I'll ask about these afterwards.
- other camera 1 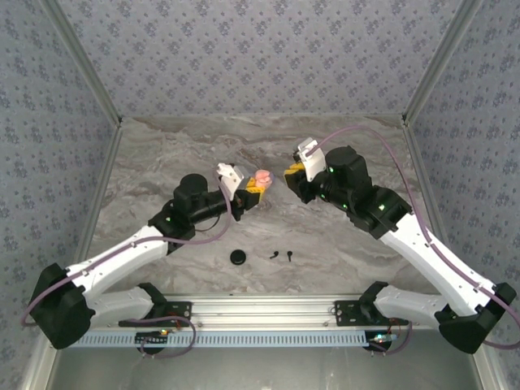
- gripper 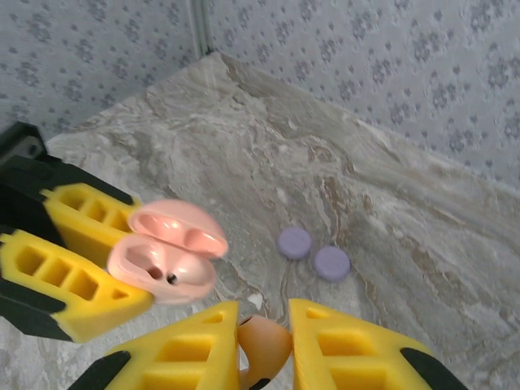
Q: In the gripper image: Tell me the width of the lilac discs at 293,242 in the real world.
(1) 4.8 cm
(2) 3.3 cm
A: (1) 4.8 cm
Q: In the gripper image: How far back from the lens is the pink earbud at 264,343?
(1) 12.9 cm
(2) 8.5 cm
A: (2) 8.5 cm
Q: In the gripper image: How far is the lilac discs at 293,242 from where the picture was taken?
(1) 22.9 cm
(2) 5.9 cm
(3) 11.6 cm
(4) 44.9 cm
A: (4) 44.9 cm
